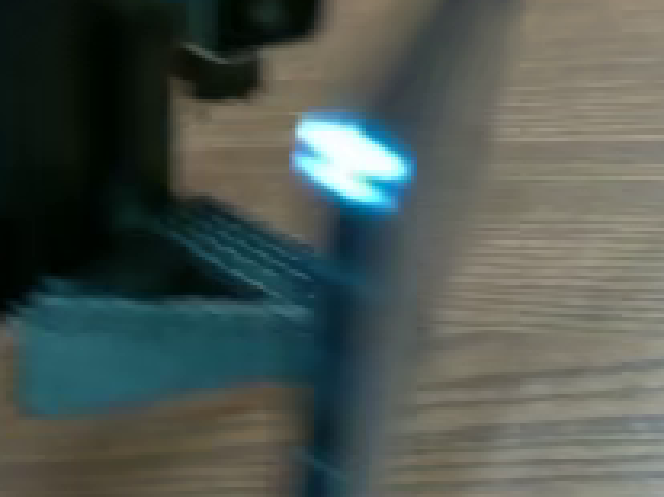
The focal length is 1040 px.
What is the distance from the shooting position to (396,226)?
113 millimetres

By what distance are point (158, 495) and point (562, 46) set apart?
10.50 inches

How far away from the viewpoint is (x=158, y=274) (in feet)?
0.745

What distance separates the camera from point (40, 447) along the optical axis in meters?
0.455

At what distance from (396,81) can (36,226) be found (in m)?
0.113

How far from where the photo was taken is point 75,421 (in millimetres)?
455

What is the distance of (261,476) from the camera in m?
0.412

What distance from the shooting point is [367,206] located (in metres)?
0.107

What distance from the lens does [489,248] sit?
433 mm

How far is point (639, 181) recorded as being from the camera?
42.5 centimetres

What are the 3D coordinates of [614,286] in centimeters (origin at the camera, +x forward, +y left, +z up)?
(40.4, -11.2, -1.5)

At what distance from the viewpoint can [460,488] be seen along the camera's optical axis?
382 mm

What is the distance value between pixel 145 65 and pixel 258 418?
0.748 ft

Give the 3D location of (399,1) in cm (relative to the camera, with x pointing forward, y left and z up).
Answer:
(52.8, -3.5, 12.6)

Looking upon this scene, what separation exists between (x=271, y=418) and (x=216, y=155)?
5.81 inches

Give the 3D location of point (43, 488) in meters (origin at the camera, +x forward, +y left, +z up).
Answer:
(0.443, 0.119, -0.100)
